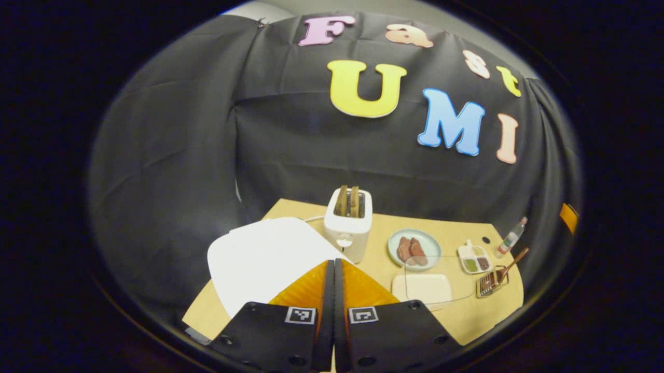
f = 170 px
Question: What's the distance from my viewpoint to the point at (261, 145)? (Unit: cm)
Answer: 78.1 centimetres.

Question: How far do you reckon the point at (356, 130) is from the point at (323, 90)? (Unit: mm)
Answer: 261 millimetres.

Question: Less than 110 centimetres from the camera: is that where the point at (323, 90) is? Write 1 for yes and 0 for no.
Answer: 1

